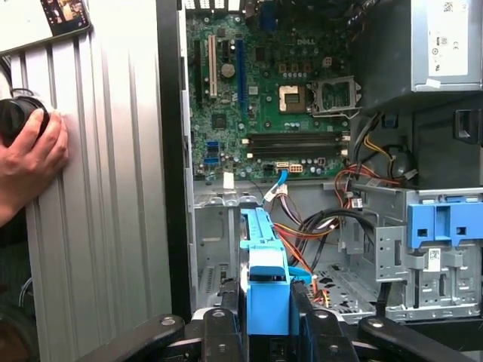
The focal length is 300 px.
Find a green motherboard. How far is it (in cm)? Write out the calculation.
Pixel: (260, 124)
Edges: (269, 30), (274, 177)
Size in pixels = √((274 - 269)² + (177 - 30)²) = 147 px
Real size ≈ 22.1 cm
Distance = focal length · real size / size in pixels = 300 · 22.1 / 147 = 45.1 cm
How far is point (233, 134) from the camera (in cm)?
45.1
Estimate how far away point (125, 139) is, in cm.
45.8
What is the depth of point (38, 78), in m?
0.45
